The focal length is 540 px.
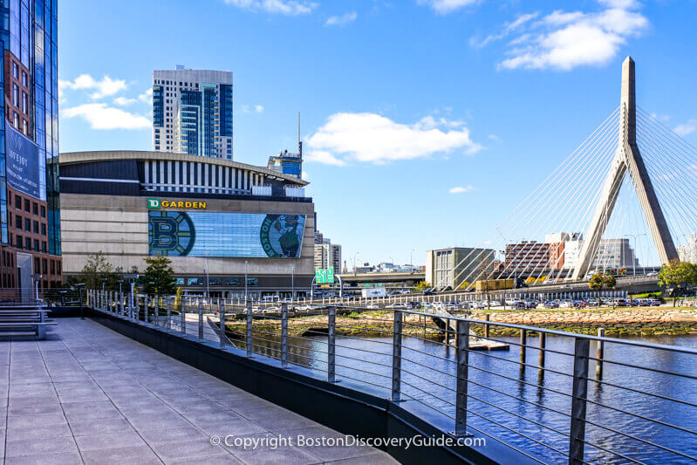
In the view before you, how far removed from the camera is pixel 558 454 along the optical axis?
19969 mm

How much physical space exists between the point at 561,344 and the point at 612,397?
71.0 feet

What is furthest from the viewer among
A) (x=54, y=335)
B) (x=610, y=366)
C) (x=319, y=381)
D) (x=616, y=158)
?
(x=616, y=158)

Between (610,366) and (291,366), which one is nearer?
(291,366)

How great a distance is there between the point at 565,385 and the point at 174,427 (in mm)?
26610

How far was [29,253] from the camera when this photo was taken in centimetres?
4406

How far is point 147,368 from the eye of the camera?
435 inches

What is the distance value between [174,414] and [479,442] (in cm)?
438

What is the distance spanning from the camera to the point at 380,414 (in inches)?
223

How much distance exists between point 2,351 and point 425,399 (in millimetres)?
16135

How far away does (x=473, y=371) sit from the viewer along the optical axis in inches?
1264

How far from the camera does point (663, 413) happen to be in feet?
79.9

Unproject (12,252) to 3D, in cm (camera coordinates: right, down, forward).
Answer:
(-2488, 149, 4025)

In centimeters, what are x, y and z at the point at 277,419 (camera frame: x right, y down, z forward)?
(-89, 235, 685)

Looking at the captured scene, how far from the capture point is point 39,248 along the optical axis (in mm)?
46406

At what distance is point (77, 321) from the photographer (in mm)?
26016

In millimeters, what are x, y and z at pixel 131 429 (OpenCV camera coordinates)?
(-2530, 2296, 6328)

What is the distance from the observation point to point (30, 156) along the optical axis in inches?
1683

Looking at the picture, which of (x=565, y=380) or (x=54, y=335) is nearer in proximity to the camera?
(x=54, y=335)

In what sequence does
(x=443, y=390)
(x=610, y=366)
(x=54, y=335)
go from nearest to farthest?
(x=54, y=335) → (x=443, y=390) → (x=610, y=366)

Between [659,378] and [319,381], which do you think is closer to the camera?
[319,381]

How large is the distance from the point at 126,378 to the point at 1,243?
113 feet

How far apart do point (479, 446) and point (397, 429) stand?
1.31m
